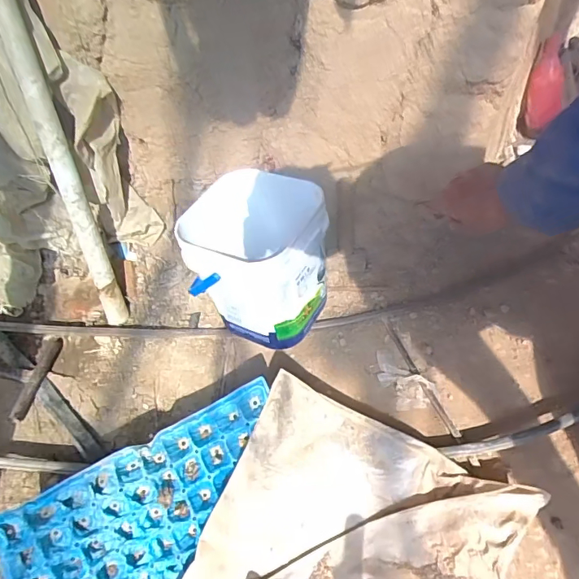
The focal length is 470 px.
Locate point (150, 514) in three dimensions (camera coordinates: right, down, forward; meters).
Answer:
(-0.232, 0.374, 0.776)

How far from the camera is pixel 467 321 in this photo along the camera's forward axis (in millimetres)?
998

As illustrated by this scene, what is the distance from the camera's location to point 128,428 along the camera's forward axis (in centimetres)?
94.5

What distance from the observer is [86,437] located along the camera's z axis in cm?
90.7

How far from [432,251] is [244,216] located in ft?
1.488

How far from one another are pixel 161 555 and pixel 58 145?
2.586 feet

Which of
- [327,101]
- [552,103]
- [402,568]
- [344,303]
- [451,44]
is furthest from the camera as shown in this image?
[552,103]

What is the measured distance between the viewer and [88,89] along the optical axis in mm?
985

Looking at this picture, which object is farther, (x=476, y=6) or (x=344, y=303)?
(x=344, y=303)

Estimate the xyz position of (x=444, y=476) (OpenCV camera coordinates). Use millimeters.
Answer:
(261, 315, 788)

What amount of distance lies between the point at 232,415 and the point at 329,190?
20.50 inches

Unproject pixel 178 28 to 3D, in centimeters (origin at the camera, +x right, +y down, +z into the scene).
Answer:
(-21.6, -50.7, 90.9)

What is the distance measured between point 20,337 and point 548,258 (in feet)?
4.073

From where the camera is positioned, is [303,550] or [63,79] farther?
[63,79]

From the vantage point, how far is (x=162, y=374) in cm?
99.4

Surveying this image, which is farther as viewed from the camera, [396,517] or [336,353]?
[336,353]

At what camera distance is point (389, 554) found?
74.2 cm

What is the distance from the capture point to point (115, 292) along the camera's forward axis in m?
1.068

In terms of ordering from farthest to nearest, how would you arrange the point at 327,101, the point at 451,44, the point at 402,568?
the point at 327,101, the point at 451,44, the point at 402,568

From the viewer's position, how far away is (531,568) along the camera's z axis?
28.88 inches

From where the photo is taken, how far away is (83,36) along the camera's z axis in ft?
3.127

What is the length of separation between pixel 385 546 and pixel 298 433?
220 millimetres

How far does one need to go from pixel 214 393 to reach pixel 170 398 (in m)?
0.091
